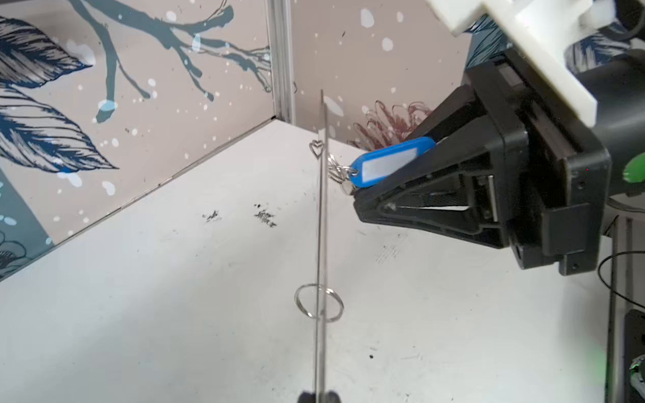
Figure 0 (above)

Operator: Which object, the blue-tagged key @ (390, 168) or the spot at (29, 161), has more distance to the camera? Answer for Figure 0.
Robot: The farther one is the spot at (29, 161).
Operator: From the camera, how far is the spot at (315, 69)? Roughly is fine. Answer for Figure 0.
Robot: I'd say 811 mm.
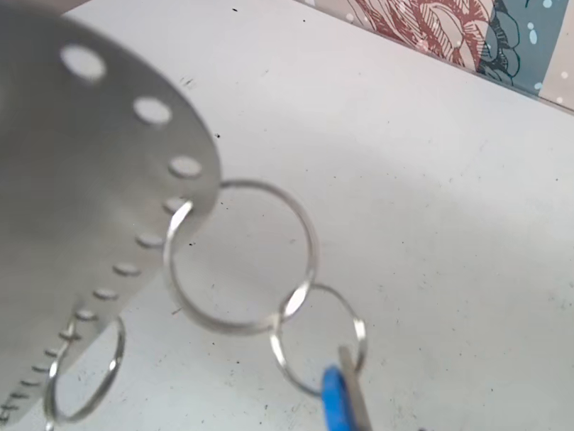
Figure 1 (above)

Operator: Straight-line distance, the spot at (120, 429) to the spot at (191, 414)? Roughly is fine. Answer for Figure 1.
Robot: The distance is about 46 mm.
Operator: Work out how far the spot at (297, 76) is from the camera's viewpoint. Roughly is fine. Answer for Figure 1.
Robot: About 589 mm from the camera.
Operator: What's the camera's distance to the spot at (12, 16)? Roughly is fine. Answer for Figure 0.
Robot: Somewhere near 444 mm.
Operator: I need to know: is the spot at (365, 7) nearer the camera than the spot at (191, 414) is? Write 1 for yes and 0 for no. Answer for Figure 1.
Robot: 0
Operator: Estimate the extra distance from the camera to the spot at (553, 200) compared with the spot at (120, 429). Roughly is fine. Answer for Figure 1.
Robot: Roughly 68 mm.
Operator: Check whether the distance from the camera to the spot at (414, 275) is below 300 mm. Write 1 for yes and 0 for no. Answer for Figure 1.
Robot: 0
